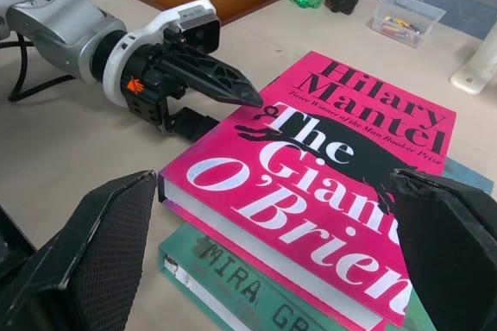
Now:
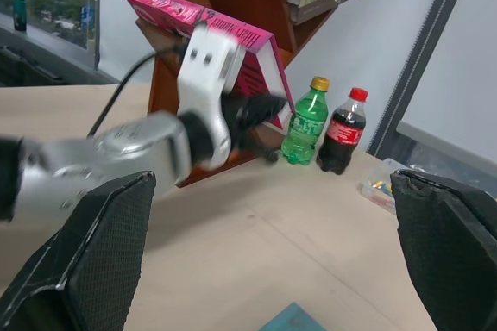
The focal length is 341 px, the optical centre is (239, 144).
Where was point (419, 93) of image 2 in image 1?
out of view
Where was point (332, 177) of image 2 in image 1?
[342, 17]
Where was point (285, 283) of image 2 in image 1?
hidden
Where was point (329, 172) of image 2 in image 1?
[338, 13]
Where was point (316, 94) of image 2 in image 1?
out of view
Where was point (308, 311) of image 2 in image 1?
hidden
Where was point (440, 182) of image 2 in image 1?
on the gripper
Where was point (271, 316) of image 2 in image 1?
hidden
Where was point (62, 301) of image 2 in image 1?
on the gripper
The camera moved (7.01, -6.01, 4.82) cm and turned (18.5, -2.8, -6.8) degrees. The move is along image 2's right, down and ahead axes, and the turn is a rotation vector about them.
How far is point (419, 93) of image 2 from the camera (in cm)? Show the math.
Match in image 1: out of view, so can't triangulate
Depth by eye ≈ 79.2 cm
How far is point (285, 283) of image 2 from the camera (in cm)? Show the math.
Match in image 1: hidden, so can't triangulate
Depth by eye ≈ 36.4 cm
